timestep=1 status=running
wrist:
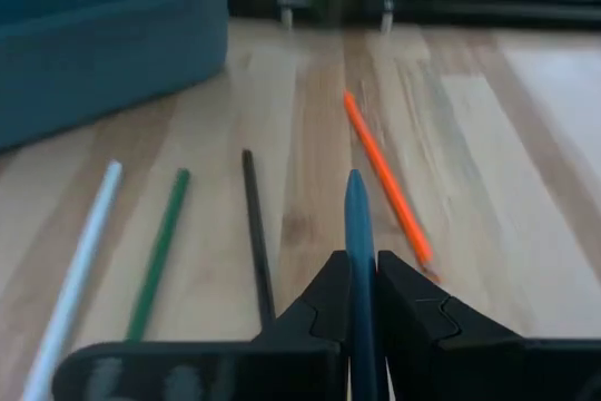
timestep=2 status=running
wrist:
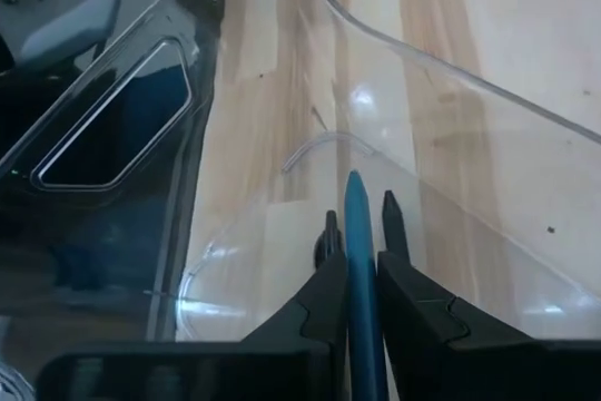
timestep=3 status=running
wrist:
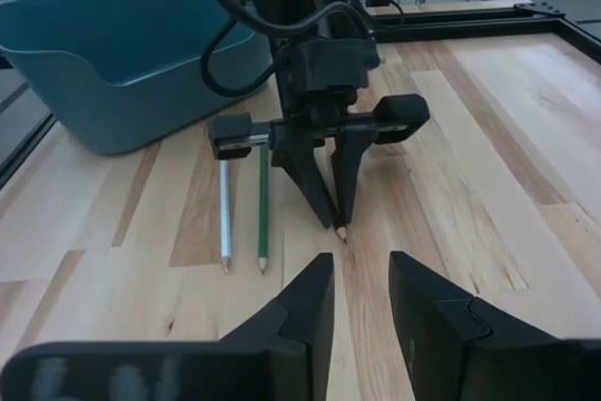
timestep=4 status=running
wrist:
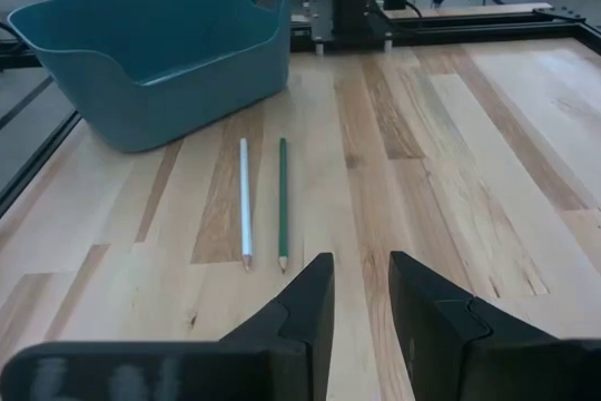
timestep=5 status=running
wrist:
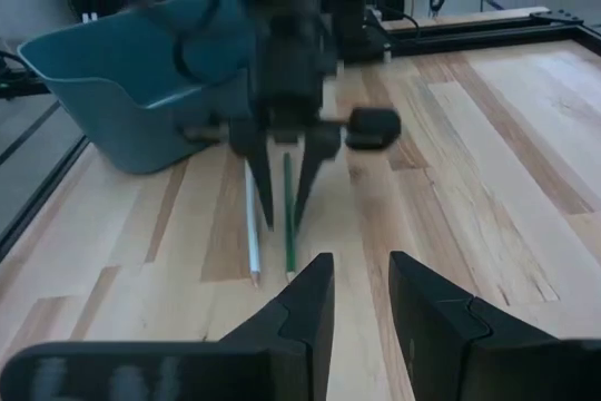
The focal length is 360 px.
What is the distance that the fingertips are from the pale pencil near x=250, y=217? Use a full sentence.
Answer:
Distance from the claw tips to the pale pencil near x=250, y=217 is estimated at 0.240 meters.
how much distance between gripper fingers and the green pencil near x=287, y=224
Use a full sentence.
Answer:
Right now, the green pencil near x=287, y=224 is 0.223 meters from the gripper tips.
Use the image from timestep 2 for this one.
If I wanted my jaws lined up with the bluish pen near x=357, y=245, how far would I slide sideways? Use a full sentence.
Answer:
In the left-right direction, the bluish pen near x=357, y=245 is displaced from the claw by 0.002 meters left.
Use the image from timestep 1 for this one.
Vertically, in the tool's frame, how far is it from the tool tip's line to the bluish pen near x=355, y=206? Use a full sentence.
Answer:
In the tool frame, the up-or-down offset from the tool line to the bluish pen near x=355, y=206 is 0.012 meters up.
